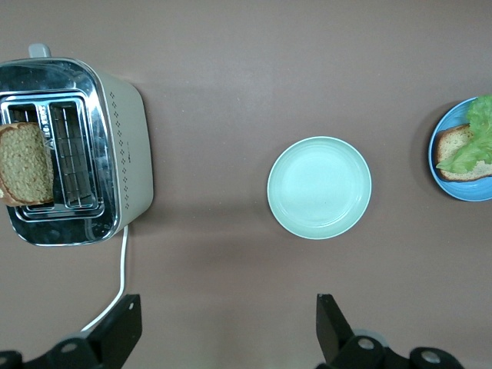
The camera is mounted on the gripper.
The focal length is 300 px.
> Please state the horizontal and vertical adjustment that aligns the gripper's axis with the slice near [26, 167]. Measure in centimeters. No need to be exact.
28 cm to the left / 7 cm up
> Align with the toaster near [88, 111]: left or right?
left
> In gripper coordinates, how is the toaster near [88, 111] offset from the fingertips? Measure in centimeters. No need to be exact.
20 cm to the left / 14 cm up / 23 cm forward
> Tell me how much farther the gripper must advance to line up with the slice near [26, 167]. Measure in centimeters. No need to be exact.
22 cm
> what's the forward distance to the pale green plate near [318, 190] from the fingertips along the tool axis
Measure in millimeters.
421 mm
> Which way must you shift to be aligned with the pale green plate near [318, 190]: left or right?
right
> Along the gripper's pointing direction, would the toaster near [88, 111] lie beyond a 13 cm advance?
yes
